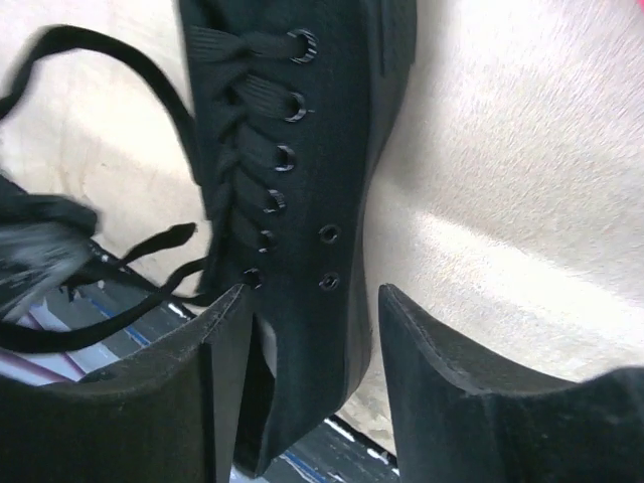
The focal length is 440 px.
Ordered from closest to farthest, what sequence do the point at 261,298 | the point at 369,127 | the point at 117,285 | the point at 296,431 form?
1. the point at 369,127
2. the point at 261,298
3. the point at 296,431
4. the point at 117,285

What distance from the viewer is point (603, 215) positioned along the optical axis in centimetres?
14.3

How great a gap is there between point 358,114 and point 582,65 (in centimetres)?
6.7

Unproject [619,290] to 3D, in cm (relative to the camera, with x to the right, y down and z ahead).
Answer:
(10.3, 1.7, 15.0)

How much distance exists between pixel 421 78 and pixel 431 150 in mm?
26

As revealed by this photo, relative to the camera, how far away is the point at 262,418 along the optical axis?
0.186 m

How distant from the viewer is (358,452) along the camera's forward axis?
0.266 metres

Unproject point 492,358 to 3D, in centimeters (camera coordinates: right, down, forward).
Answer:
(3.3, 2.3, 8.5)

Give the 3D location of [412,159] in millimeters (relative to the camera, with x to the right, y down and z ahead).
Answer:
(34, -31, 168)

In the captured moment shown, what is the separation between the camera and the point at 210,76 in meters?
0.141

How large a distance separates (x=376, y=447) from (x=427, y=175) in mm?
174

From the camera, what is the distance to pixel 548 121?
0.139 m

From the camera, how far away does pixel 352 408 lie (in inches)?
10.04

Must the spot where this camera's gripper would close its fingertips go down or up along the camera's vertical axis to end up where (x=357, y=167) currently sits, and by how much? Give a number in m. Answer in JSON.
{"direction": "up", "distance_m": 0.042}

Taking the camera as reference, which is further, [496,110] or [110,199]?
[110,199]

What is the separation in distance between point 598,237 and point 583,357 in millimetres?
51

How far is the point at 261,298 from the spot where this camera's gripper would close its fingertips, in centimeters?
2.5

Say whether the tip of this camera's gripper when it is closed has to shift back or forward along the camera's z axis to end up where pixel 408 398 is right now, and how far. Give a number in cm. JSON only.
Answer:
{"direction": "back", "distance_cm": 4.2}

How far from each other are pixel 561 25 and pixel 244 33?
93 mm

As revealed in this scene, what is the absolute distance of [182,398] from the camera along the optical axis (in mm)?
76

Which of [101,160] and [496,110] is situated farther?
[101,160]

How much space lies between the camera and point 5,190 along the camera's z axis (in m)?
0.107

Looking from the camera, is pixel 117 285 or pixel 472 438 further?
pixel 117 285

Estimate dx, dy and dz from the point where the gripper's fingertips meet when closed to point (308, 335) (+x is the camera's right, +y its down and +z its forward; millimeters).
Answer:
(-3, 19, 21)

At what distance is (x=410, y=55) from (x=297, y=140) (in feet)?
0.159

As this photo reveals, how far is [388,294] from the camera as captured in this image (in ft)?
0.448

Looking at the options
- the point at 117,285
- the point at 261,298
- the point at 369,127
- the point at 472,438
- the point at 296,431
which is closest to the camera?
the point at 472,438
